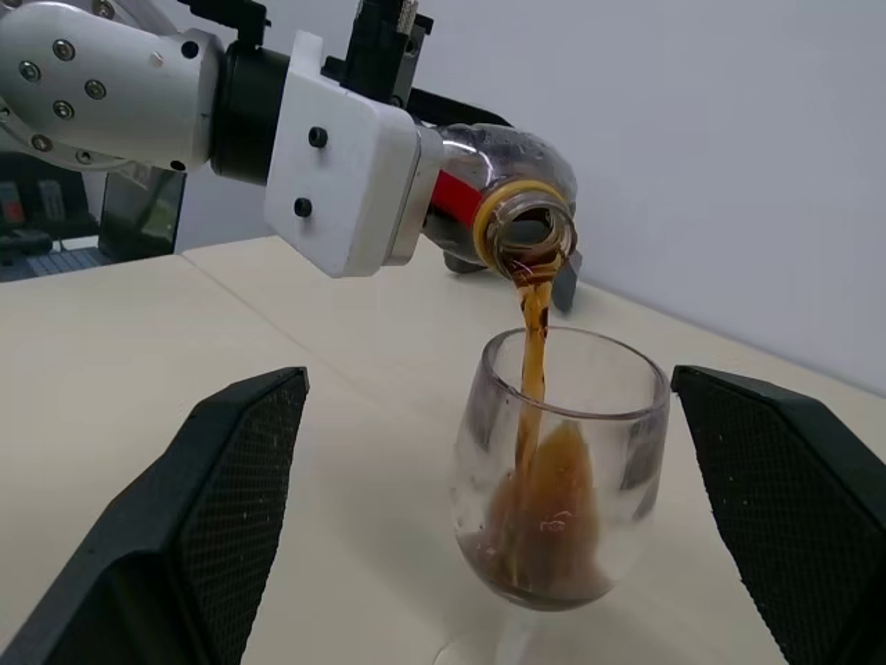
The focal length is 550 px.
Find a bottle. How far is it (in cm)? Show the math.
Location: (505, 190)
Edge pixels: (435, 190), (573, 211)
Apparent size = √((573 - 435)² + (211 - 190)²) = 140 px
Real size ≈ 4.1 cm
Depth = focal length × real size / apparent size = 550 × 4.1 / 140 = 16.1 cm
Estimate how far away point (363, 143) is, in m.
0.145
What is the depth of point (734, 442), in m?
0.083
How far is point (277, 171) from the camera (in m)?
0.166
